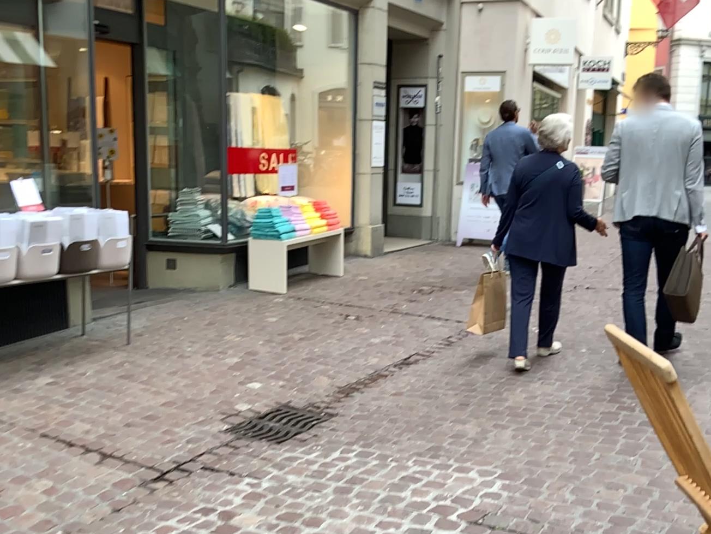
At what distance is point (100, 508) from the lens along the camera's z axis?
143 inches

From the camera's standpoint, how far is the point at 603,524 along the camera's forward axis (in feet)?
10.5

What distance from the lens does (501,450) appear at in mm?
4004

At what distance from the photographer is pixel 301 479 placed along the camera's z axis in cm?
381

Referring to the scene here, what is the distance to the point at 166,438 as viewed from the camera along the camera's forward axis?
4361mm

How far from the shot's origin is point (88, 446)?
14.2ft

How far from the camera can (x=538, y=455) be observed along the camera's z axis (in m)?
3.93

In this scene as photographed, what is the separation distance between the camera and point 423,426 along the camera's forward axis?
14.5 ft

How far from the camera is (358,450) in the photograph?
13.5 ft

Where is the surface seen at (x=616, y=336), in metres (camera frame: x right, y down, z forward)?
(0.71, 0.19, 2.36)

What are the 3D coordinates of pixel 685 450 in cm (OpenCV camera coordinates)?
(91, 51, 238)
